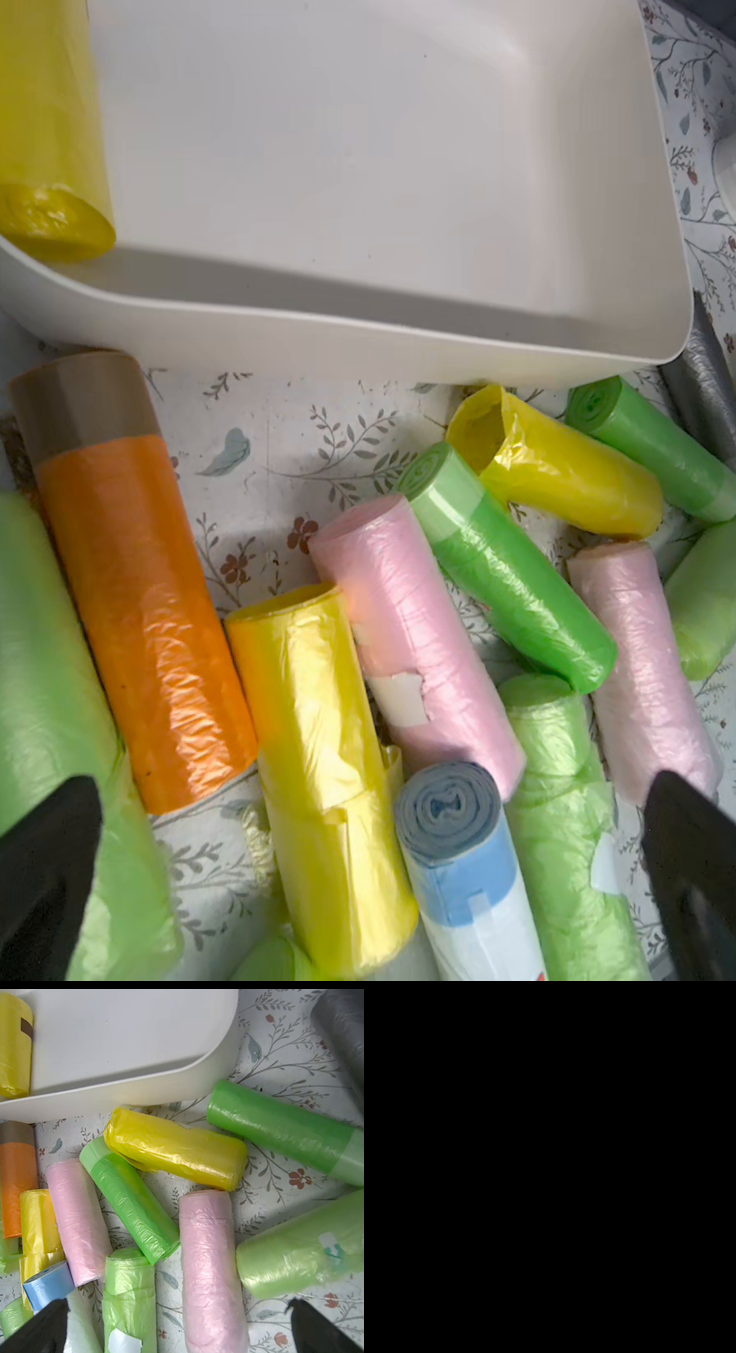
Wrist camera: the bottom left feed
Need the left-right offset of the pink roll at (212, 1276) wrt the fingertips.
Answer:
Right: 2.6 cm
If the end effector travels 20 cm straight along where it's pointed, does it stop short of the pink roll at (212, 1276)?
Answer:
No
